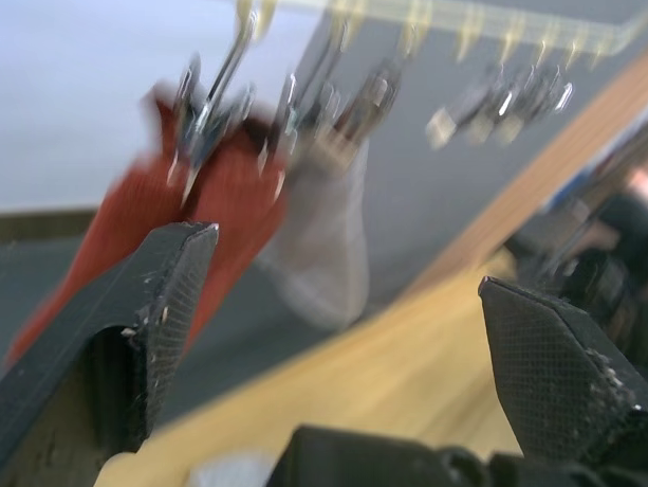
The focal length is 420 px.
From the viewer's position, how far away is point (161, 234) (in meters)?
0.08

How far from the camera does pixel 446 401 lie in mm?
351

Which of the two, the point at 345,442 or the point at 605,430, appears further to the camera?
the point at 605,430

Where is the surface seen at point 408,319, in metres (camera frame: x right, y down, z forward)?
(0.081, 0.073, 0.403)

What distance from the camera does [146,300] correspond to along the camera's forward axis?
0.06 m

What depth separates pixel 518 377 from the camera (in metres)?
0.08

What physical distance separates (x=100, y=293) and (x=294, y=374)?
28.2 centimetres

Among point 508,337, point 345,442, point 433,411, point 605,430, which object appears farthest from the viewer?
point 433,411

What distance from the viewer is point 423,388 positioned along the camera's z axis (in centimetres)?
35.4

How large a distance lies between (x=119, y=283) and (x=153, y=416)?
23mm

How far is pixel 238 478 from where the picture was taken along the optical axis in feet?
0.85

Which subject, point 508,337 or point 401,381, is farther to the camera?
point 401,381

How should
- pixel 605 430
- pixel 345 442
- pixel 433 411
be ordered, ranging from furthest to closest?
pixel 433 411 → pixel 605 430 → pixel 345 442

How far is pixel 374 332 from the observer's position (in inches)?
14.98

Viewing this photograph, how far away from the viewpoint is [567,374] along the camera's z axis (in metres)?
0.07

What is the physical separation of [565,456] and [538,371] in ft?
0.05

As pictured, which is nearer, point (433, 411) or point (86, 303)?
point (86, 303)

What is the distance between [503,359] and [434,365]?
0.30 meters

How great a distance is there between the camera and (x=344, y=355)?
1.164 ft

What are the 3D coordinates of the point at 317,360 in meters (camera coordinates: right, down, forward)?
(-0.005, 0.096, 0.343)

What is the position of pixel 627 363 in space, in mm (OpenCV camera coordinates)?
(50, 20, 68)

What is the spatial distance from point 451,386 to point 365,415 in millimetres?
90

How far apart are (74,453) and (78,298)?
0.84 inches
